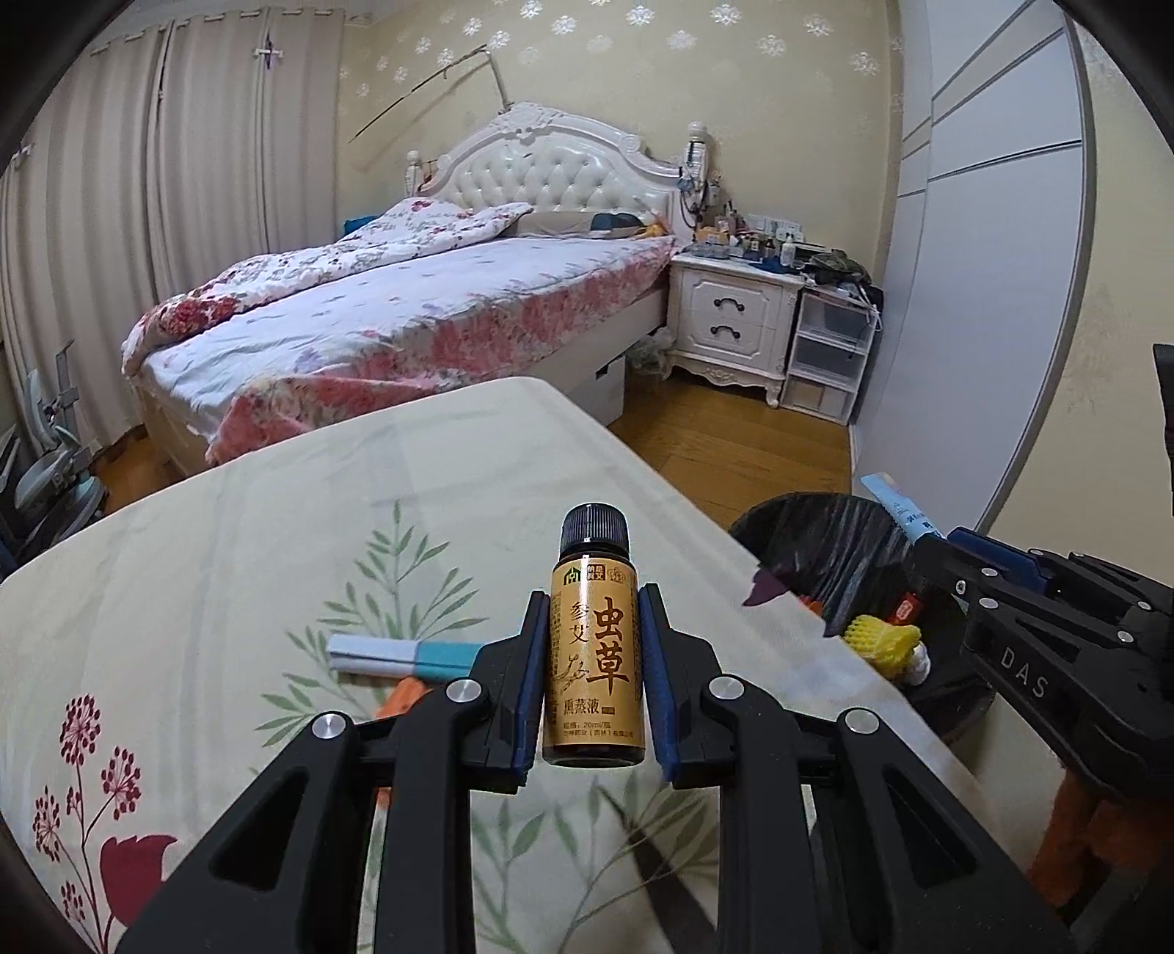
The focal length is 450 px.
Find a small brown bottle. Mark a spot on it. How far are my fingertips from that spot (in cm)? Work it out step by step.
Where the fingertips would meet: pixel (592, 610), depth ≈ 13.1 cm
Small brown bottle: pixel (593, 646), depth ≈ 9.7 cm
Ahead = object depth − fingertip depth = 9.7 − 13.1 = -3.4 cm
Right of the fingertips ≈ 0.0 cm
Down from the fingertips ≈ 0.0 cm
Total distance = √(ahead² + right² + down²) = √((-3.4)² + 0.0² + 0.0²) = 3.4 cm
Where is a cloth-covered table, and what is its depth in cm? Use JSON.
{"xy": [221, 529], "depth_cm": 24.6}
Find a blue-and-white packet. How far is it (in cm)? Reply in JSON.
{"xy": [400, 655], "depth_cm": 17.8}
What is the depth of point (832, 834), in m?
0.050
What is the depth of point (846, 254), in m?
1.614
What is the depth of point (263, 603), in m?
0.203
